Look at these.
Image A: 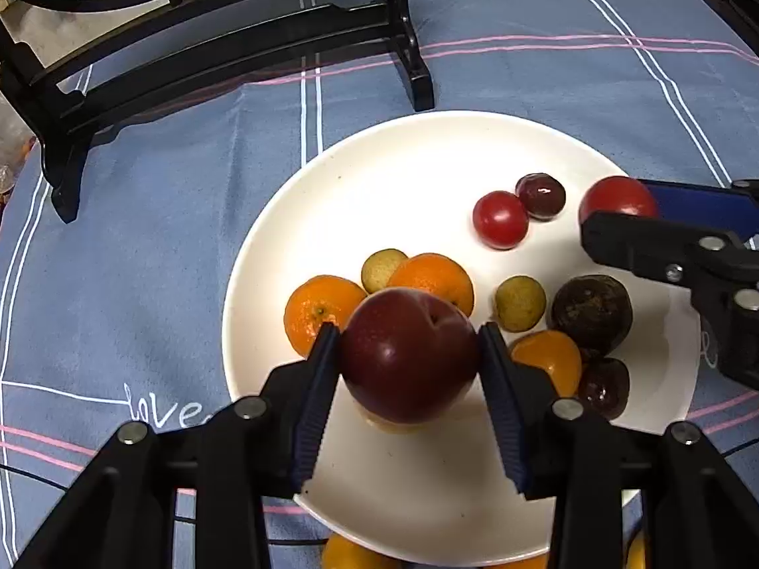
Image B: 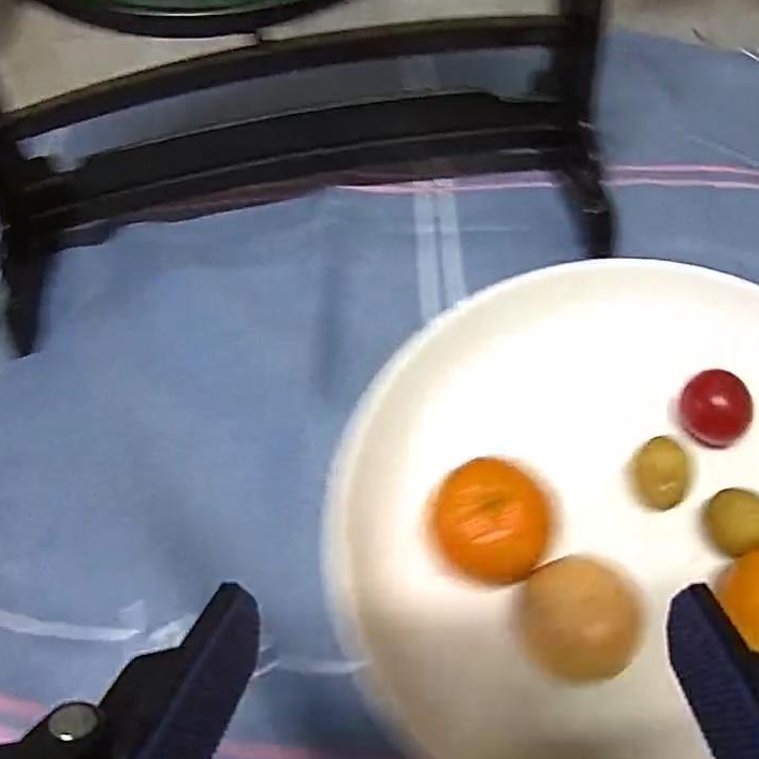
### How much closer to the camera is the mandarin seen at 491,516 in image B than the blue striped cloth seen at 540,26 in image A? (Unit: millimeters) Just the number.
124

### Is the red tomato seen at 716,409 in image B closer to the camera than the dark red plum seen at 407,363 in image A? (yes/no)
no

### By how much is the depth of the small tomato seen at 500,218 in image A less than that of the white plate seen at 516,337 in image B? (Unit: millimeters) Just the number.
67

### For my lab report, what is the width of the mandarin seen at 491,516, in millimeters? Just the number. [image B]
43

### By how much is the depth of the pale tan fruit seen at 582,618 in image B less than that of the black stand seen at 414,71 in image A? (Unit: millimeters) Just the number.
98

